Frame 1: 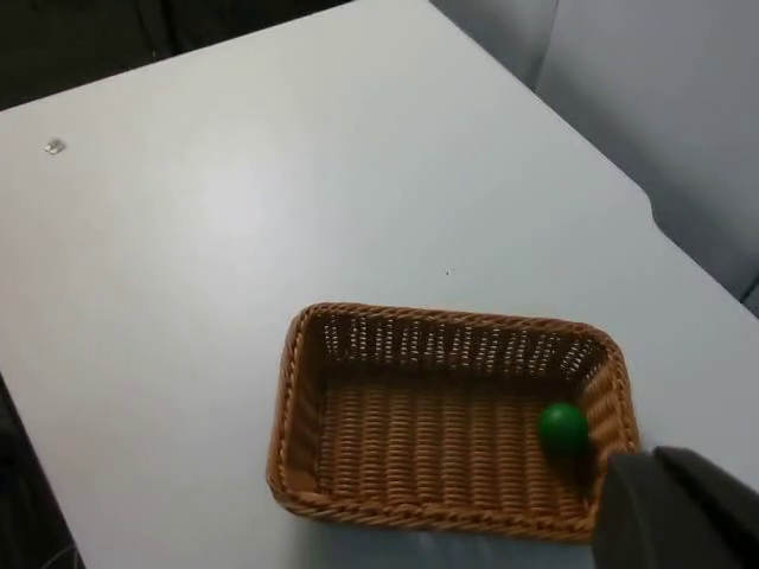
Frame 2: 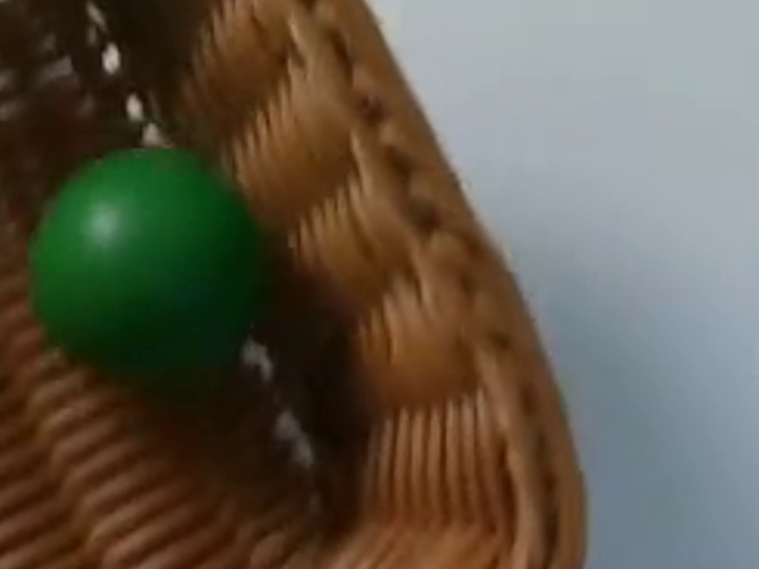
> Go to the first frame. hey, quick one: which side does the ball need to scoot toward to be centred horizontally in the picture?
Left.
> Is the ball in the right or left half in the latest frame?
Left.
